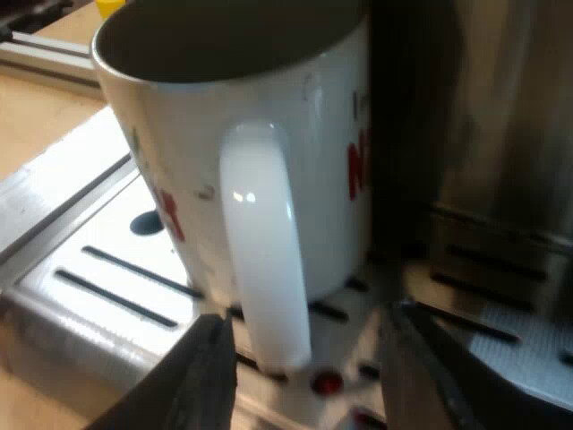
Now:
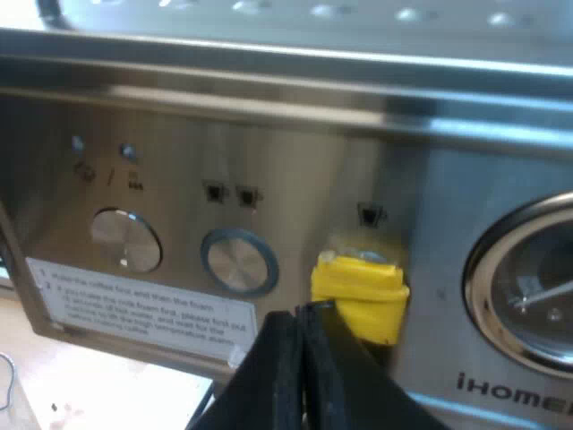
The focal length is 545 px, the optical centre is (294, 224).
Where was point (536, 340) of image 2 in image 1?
out of view
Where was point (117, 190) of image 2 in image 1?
out of view
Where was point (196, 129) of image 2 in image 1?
out of view
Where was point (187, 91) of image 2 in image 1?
out of view
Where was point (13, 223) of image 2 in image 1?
out of view
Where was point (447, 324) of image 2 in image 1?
out of view
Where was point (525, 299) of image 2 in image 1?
out of view
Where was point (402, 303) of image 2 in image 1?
out of view
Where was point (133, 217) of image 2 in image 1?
out of view
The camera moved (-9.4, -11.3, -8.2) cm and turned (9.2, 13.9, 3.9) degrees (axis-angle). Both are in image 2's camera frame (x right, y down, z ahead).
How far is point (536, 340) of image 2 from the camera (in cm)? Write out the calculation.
Same point in image 1: out of view, so can't triangulate
Depth ≈ 12.3 cm
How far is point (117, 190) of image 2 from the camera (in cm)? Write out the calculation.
Same point in image 1: out of view, so can't triangulate
Depth ≈ 13.5 cm
